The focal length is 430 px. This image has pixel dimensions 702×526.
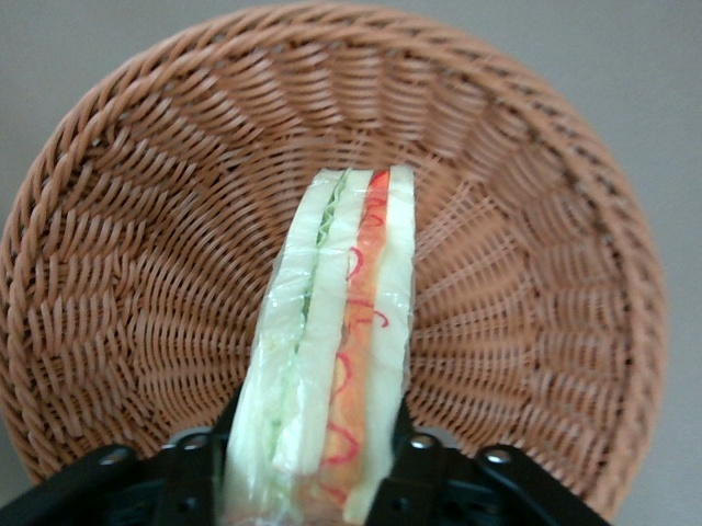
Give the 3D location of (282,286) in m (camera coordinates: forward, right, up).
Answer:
(0.147, -0.025, -0.006)

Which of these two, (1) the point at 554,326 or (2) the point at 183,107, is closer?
(2) the point at 183,107

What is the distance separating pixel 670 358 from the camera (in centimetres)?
23.2

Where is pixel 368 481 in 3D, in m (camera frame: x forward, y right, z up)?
(0.117, 0.004, -0.059)

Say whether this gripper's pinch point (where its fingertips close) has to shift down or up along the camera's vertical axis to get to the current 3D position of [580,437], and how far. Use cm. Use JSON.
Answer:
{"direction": "down", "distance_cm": 2.7}

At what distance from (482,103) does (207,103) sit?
0.118 m

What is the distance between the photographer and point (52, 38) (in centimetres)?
22.2

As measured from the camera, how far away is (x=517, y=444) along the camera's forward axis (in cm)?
22.2

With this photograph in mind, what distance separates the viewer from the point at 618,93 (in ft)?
0.697

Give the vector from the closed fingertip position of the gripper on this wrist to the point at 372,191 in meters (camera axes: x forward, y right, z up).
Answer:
(0.013, 0.020, 0.084)

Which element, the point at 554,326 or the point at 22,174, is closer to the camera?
the point at 554,326

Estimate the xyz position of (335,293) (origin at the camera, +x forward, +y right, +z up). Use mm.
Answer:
(143, -6, -8)

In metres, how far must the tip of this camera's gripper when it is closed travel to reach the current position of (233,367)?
0.085

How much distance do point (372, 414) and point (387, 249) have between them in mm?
61

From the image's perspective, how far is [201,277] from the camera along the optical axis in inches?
8.85

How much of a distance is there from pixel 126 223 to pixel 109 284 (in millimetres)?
34

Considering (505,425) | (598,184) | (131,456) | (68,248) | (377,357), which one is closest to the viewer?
(131,456)

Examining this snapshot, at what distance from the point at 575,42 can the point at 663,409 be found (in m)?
0.203

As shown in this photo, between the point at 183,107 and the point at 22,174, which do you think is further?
the point at 22,174

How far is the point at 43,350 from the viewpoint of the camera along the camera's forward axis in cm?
20.0

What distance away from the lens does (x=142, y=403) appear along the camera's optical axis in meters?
0.235

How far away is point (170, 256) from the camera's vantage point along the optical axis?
224 mm

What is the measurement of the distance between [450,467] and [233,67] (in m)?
0.167

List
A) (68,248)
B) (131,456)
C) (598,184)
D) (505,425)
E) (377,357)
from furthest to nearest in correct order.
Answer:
(505,425) → (68,248) → (598,184) → (377,357) → (131,456)

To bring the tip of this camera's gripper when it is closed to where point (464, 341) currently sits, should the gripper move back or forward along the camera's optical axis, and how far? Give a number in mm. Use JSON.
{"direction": "forward", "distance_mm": 58}

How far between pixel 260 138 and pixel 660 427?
0.271m

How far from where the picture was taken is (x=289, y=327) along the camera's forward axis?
136 millimetres
